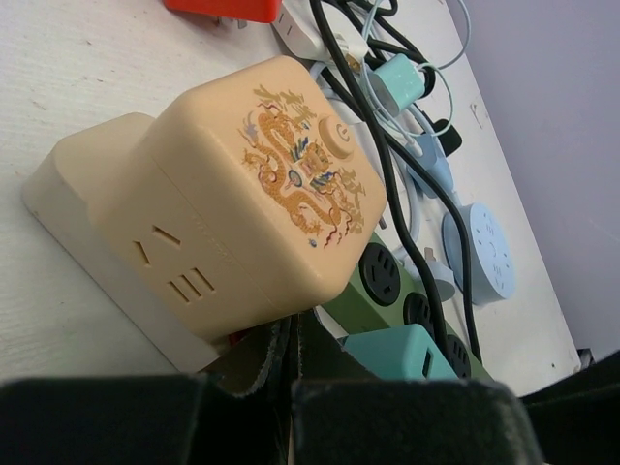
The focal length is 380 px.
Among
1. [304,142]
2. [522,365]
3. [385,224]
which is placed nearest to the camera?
[304,142]

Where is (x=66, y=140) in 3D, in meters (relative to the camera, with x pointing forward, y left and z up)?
(0.115, 0.077, 0.029)

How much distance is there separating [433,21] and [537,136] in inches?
11.08

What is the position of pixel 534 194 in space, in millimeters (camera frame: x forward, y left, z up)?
(692, -403, 76)

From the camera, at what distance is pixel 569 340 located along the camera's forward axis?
611mm

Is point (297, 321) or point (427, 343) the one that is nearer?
point (297, 321)

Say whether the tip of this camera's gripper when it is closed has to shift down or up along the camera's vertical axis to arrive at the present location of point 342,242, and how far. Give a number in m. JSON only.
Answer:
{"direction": "up", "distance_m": 0.023}

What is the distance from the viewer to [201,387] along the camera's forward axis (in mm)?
35

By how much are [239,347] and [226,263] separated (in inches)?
0.82

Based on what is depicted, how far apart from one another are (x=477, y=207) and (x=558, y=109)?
423 millimetres

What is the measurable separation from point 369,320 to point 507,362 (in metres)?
0.26

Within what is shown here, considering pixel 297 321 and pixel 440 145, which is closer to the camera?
pixel 297 321

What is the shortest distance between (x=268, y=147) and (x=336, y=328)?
152 mm

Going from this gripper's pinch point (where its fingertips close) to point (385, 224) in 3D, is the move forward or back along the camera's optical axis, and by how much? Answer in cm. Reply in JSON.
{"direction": "forward", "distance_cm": 11.7}

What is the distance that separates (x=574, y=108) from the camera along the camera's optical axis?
0.64 metres

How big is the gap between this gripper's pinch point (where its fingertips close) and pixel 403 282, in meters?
0.10

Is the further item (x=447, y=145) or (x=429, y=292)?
(x=447, y=145)

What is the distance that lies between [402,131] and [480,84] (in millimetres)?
517

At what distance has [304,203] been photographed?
90 mm

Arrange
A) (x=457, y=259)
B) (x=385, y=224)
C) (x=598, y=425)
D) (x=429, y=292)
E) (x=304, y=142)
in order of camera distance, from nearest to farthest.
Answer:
(x=304, y=142)
(x=598, y=425)
(x=429, y=292)
(x=385, y=224)
(x=457, y=259)

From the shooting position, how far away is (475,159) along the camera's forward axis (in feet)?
1.74

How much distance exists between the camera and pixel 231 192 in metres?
0.08

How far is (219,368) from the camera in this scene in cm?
7.9

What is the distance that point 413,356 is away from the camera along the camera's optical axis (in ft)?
0.42

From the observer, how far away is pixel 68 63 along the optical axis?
0.14 m

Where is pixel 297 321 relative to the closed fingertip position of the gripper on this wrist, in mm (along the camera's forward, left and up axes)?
(-37, -3, -1)

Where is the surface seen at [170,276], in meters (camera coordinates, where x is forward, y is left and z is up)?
(0.104, 0.040, -0.011)
